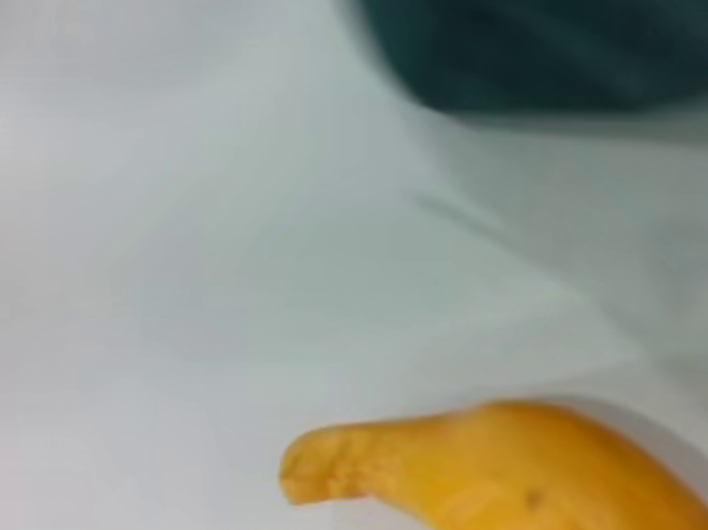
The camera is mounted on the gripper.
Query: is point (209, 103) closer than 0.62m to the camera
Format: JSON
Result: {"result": true}
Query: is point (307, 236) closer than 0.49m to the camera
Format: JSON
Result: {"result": true}
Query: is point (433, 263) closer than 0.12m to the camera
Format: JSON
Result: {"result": false}
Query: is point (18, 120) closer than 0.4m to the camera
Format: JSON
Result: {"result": true}
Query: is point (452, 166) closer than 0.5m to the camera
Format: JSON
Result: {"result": true}
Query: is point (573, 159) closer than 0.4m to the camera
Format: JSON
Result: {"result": true}
